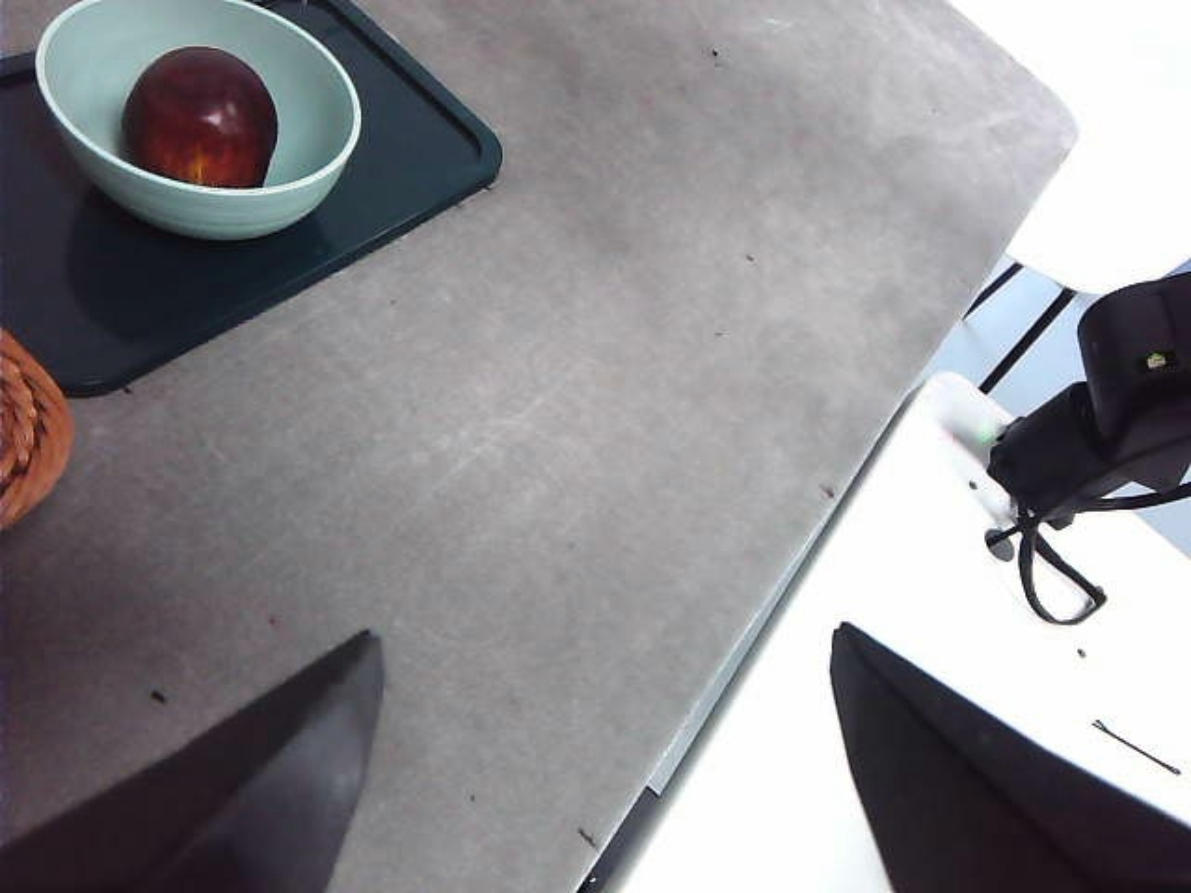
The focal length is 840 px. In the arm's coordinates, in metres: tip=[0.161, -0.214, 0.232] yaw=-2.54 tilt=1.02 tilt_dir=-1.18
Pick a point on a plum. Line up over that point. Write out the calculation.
Plum: at (201, 118)
Spot straight below the gripper: (406, 883)
Gap right in the image ≈ -0.128 m
Gap up in the image ≈ 0.259 m
Image right, in the arm's axes = (cos(yaw), sin(yaw)) = (cos(-2.54), sin(-2.54)) = (-0.824, -0.566)
Image up, in the arm's axes = (-sin(yaw), cos(yaw)) = (0.566, -0.824)
Move = gap right * image right + gap up * image up = -0.128 * (-0.824, -0.566) + 0.259 * (0.566, -0.824) = (0.252, -0.141) m
Goal = tip + move = (0.161, -0.214) + (0.252, -0.141) = (0.413, -0.355) m
Length of the move = sqrt(0.252^2 + (-0.141)^2) = 0.289 m
Lined up before moving (within 0.02 m)? 0.289 >= 0.02, so no
